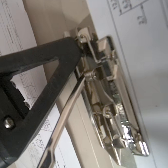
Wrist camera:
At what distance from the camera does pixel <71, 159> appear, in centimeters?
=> 17.6
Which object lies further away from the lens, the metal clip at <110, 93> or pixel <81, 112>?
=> pixel <81, 112>
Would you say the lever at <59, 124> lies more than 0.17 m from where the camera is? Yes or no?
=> No
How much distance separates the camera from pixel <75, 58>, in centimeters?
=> 11.6
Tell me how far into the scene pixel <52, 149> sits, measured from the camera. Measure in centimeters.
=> 9.6
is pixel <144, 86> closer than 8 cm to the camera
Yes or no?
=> No
